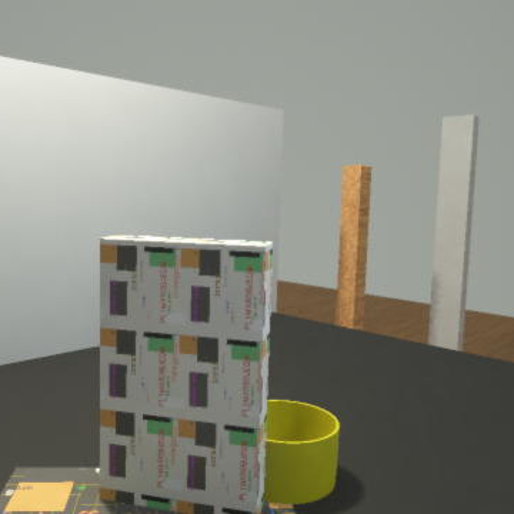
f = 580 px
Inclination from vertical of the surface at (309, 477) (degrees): 1 deg
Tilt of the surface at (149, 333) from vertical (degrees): 0 deg
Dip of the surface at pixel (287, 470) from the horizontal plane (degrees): 89 deg
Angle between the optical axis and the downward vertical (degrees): 84 deg
